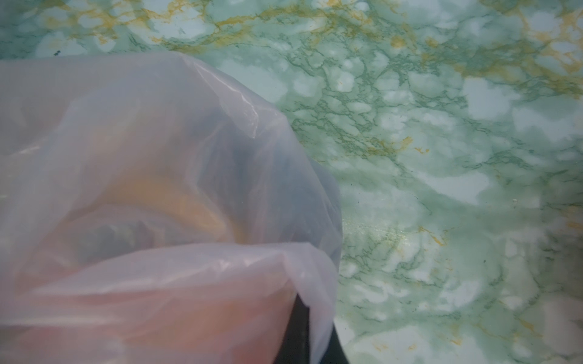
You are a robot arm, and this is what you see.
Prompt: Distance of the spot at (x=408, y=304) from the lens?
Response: ~18.3cm

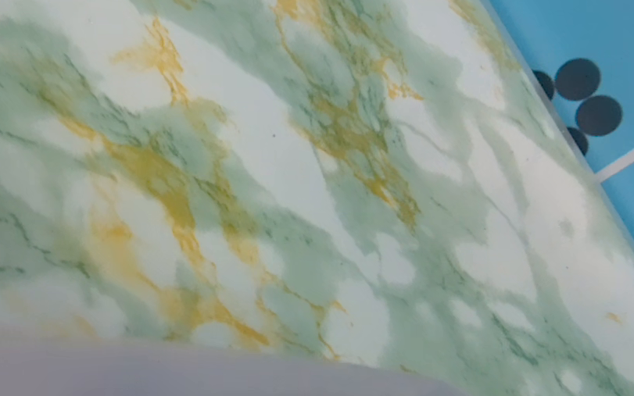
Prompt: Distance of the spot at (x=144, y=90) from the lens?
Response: ~16.7cm

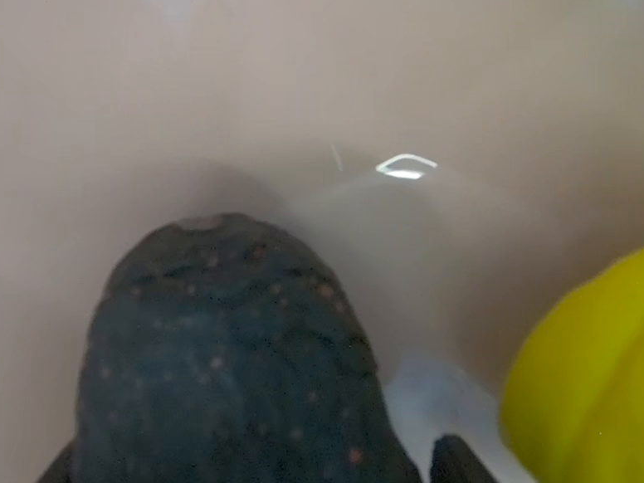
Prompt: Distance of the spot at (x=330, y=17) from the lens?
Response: ~8.1cm

